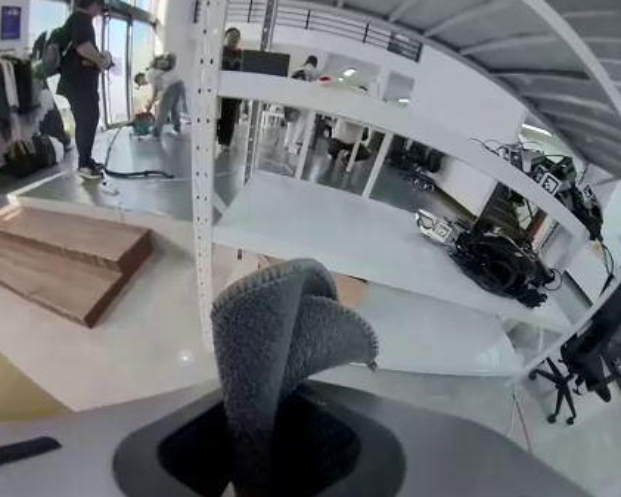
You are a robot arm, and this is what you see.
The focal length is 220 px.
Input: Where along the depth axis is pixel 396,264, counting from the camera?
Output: approximately 68.3 cm
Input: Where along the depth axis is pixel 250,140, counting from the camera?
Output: approximately 94.7 cm
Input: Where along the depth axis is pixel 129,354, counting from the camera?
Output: approximately 74.0 cm
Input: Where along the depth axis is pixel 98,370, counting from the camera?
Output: approximately 61.4 cm
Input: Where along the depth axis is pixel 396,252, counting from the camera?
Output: approximately 74.3 cm
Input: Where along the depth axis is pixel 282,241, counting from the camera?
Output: approximately 59.8 cm
